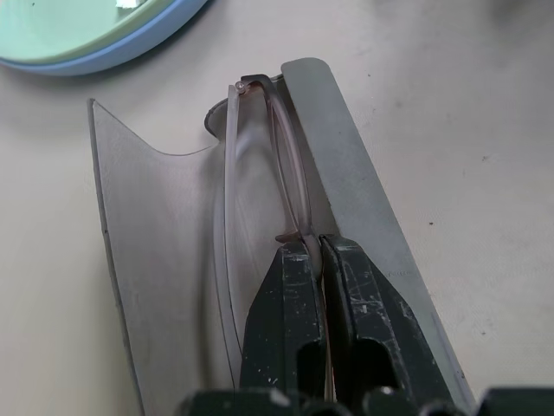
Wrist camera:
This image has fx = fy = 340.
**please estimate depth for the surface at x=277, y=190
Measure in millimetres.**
138 mm

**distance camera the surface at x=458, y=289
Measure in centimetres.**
13.0 cm

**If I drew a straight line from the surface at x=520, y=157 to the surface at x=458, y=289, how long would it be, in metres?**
0.059 m

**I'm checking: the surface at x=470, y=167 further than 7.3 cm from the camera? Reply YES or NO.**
YES

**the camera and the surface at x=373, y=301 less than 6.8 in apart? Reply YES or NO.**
YES

